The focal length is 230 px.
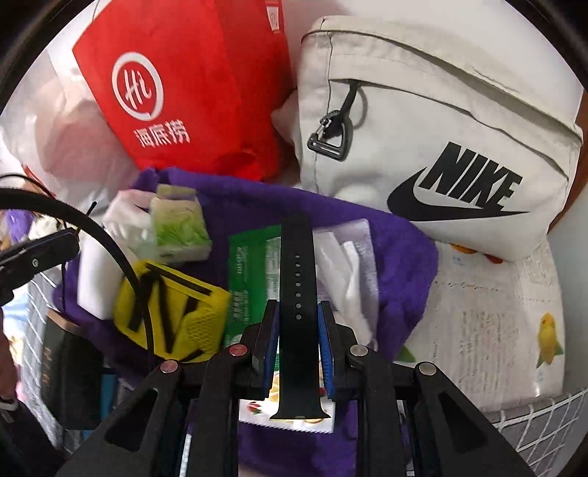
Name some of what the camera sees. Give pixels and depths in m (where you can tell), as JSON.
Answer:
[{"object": "lemon-printed white pack", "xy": [495, 323]}, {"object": "green sachet", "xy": [250, 275], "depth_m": 0.180}, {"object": "grey Nike bag", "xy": [441, 146], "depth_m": 0.125}, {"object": "purple towel", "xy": [397, 264], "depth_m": 0.153}, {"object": "black watch band", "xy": [297, 278]}, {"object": "green-printed tissue pack", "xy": [180, 224], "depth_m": 0.185}]

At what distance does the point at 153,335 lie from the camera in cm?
14.5

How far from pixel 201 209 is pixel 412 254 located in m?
0.198

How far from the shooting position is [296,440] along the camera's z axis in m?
0.108

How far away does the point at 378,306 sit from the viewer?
145 mm

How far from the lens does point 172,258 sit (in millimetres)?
173

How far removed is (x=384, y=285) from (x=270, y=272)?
0.087m

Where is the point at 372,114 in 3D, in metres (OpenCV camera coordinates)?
(0.053, -0.097, 0.135)

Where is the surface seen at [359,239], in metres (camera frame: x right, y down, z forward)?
(0.046, -0.007, 0.168)

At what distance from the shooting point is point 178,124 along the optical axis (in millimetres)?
170

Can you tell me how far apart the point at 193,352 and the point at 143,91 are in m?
0.238

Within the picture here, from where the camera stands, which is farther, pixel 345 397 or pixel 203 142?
pixel 203 142

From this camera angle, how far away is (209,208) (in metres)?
0.231

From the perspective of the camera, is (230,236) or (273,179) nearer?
(230,236)

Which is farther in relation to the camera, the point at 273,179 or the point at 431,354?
the point at 273,179

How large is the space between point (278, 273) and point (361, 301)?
6.6cm

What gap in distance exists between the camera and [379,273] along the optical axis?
0.156 metres

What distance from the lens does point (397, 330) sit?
129mm
